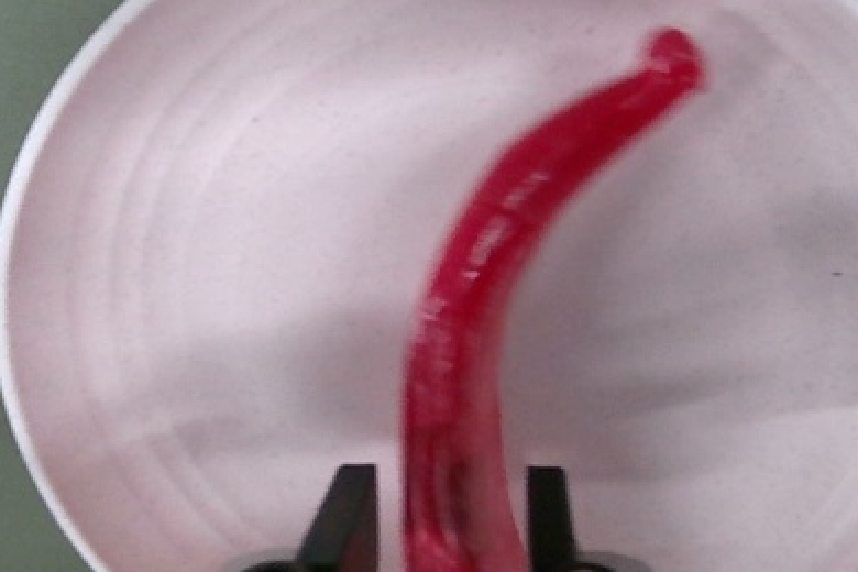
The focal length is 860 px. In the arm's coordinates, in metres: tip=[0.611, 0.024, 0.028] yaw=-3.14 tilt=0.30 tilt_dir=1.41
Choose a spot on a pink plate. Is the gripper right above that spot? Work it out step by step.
Pink plate: pixel (210, 249)
Going straight down, the gripper lands at: (451, 493)
Error right in the image ≈ -0.050 m
Error up in the image ≈ 0.044 m
Image right, in the arm's axes = (cos(yaw), sin(yaw)) = (cos(-3.14), sin(-3.14)) = (-1.000, -0.002)
Image up, in the arm's axes = (-sin(yaw), cos(yaw)) = (0.002, -1.000)
Move = error right × image right + error up × image up = -0.050 × (-1.000, -0.002) + 0.044 × (0.002, -1.000) = (0.050, -0.044) m
New position = tip + move = (0.611, 0.024) + (0.050, -0.044) = (0.661, -0.020) m
Distance to move = √(0.050² + (-0.044)²) = 0.067 m
Lined up (within 0.02 m)? 0.067 ≥ 0.02, so no
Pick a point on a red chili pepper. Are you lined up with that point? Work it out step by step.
Red chili pepper: pixel (474, 337)
Going straight down, the gripper lands at: (451, 493)
Error right in the image ≈ 0.004 m
Error up in the image ≈ 0.029 m
Image right, in the arm's axes = (cos(yaw), sin(yaw)) = (cos(-3.14), sin(-3.14)) = (-1.000, -0.002)
Image up, in the arm's axes = (-sin(yaw), cos(yaw)) = (0.002, -1.000)
Move = error right × image right + error up × image up = 0.004 × (-1.000, -0.002) + 0.029 × (0.002, -1.000) = (-0.004, -0.029) m
New position = tip + move = (0.611, 0.024) + (-0.004, -0.029) = (0.607, -0.005) m
Distance to move = √((-0.004)² + (-0.029)²) = 0.029 m
Lined up (within 0.02 m)? 0.029 ≥ 0.02, so no
